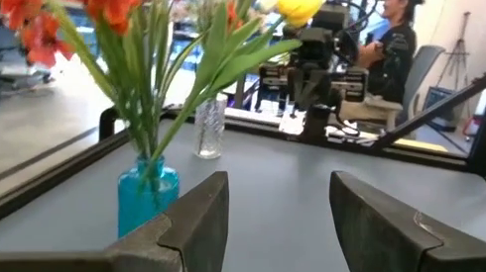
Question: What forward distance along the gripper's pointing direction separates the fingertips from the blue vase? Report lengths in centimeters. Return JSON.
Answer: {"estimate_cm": 18.6}

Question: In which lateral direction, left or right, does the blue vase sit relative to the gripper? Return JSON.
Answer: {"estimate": "left"}

